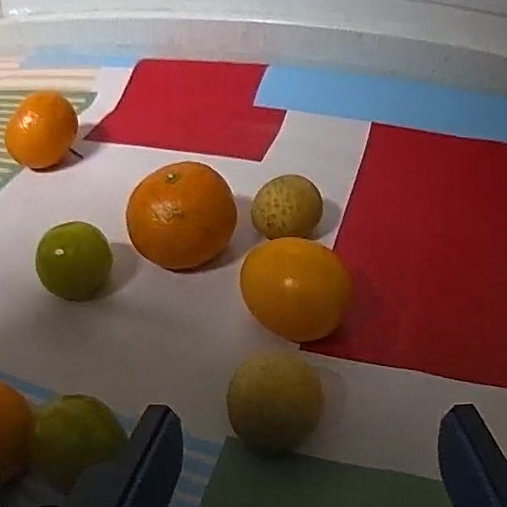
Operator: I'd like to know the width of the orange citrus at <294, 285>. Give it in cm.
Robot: I'd say 3.6 cm.
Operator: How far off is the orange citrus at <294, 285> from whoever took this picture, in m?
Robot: The orange citrus at <294, 285> sits about 0.164 m away.
